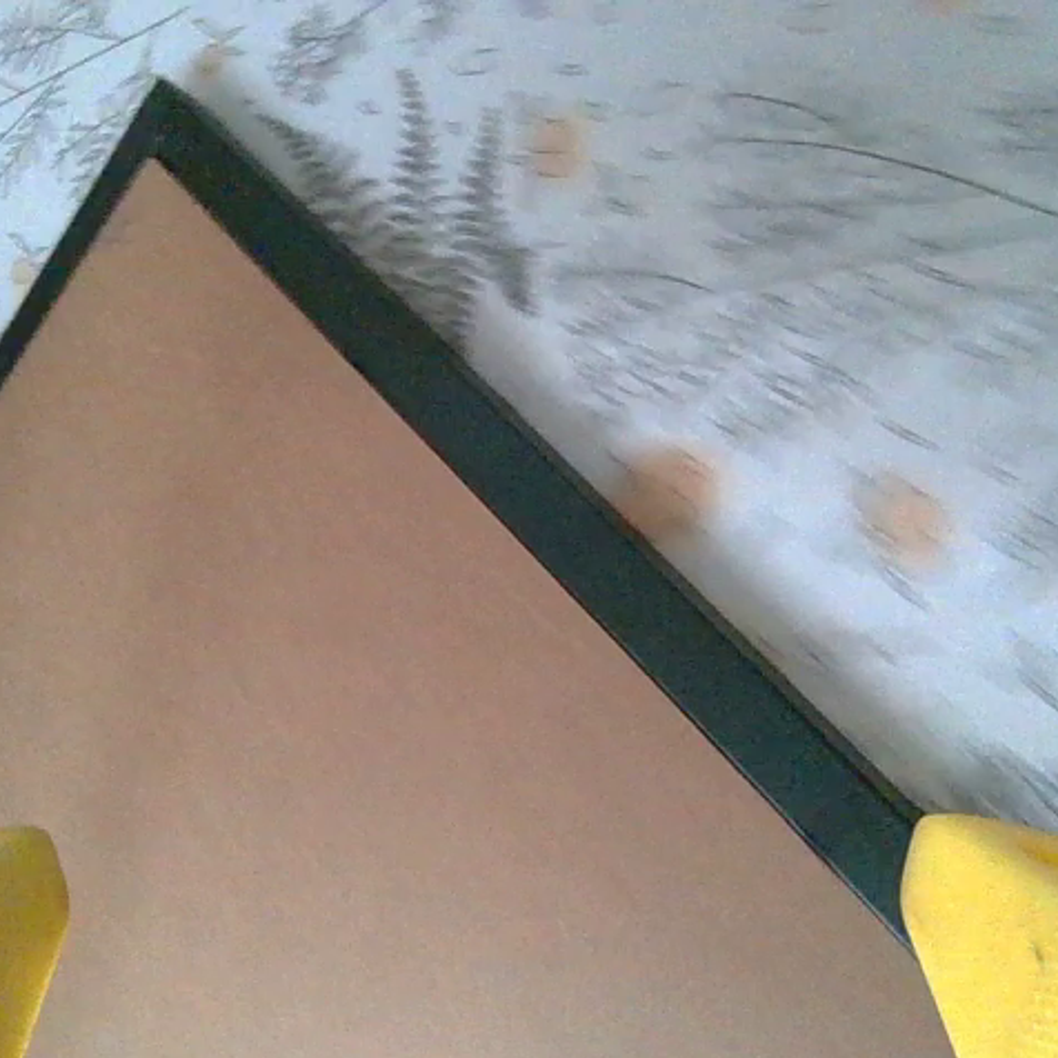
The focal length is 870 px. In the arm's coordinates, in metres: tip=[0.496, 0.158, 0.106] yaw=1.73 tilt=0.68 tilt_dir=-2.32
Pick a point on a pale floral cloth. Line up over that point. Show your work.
Pale floral cloth: at (839, 250)
Going straight down, the gripper lands at: (672, 746)
Offset right in the image ≈ 0.034 m
Offset up in the image ≈ 0.093 m
Image right, in the arm's axes = (cos(yaw), sin(yaw)) = (cos(1.73), sin(1.73)) = (-0.159, 0.987)
Image up, in the arm's axes = (-sin(yaw), cos(yaw)) = (-0.987, -0.159)
Move = offset right * image right + offset up * image up = 0.034 * (-0.159, 0.987) + 0.093 * (-0.987, -0.159) = (-0.097, 0.019) m
Target = tip + move = (0.496, 0.158) + (-0.097, 0.019) = (0.399, 0.177) m
Distance to move = sqrt((-0.097)^2 + 0.019^2) = 0.099 m
Already lined up (within 0.02 m)? 0.099 >= 0.02, so no
